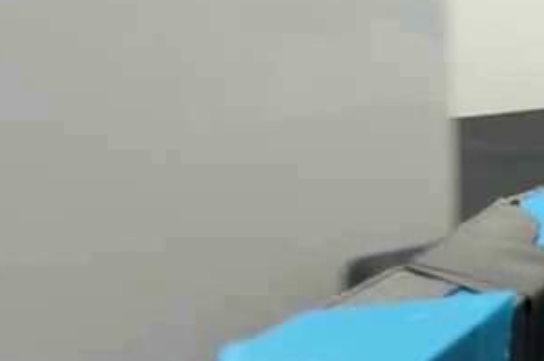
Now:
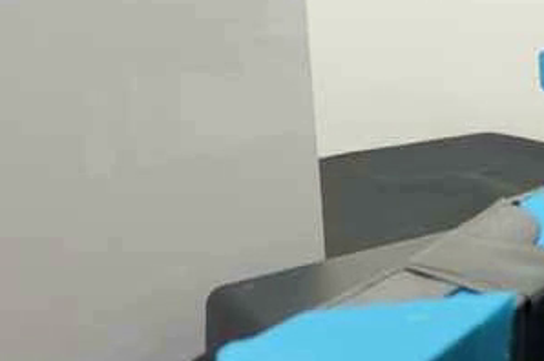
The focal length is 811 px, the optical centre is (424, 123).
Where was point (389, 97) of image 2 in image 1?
[483, 67]
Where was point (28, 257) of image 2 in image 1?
[166, 212]
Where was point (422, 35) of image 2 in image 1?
[520, 4]
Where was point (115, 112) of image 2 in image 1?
[255, 68]
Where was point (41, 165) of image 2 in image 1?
[183, 119]
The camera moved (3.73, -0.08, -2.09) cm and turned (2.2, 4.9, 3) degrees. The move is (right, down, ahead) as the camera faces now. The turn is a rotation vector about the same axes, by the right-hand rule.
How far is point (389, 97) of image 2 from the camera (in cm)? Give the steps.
In image 1: (483, 67)
Lens distortion: small
Corrected for the turn = (483, 67) rotated by (-2.2, -4.9, -3) degrees = (411, 97)
Parallax in x = 411 − 389 = 22 px
Pixels from centre = 411 − 424 = -13 px
Depth = (focal length × move right − pixels from centre × move ahead) / parallax = (811 × 3.73 − (-13) × (-2.09)) / 22 = (3025.03 − 27.17) / 22 = 2997.86 / 22 = 136.3 cm
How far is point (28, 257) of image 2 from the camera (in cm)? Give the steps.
In image 1: (166, 212)
Lens distortion: too large to triangulate
Depth ≈ 38.8 cm
